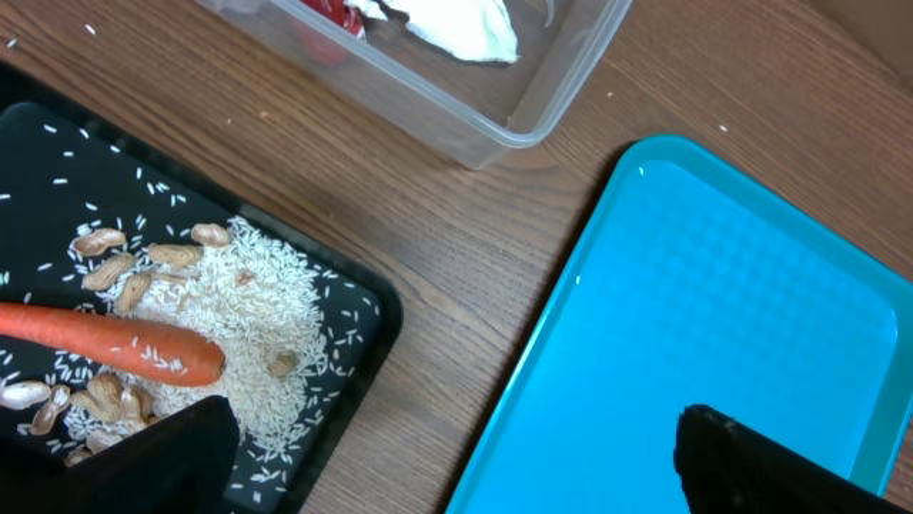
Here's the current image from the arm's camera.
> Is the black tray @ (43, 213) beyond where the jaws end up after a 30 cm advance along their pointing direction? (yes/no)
No.
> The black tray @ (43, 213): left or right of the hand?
Left, I think.
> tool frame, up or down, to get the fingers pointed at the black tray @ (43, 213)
It's down in the gripper's frame.
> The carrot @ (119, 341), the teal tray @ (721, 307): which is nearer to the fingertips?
My pick is the carrot.
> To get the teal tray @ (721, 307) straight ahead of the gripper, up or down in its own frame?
Move down.
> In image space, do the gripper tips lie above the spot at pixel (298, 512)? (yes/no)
Yes.
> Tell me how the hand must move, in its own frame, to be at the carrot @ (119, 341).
Shift 18.4 cm left, 7.8 cm down and 13.2 cm forward.
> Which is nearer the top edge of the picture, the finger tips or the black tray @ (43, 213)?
The black tray @ (43, 213) is nearer the top of the picture than the finger tips.
